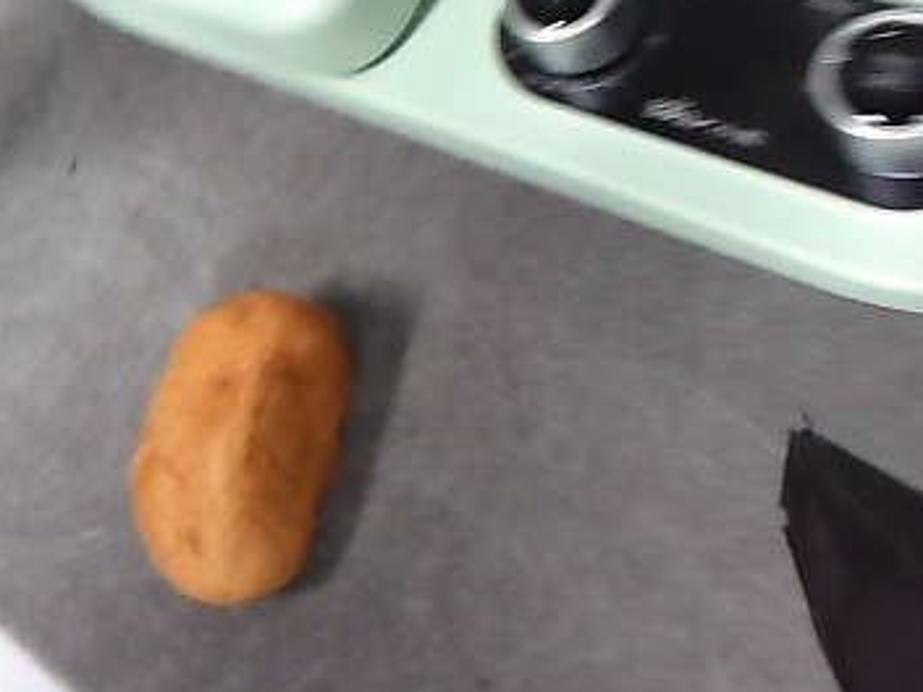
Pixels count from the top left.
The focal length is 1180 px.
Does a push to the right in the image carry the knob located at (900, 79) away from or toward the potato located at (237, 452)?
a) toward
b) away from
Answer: b
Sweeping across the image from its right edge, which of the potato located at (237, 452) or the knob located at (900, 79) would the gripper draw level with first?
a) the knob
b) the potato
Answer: a
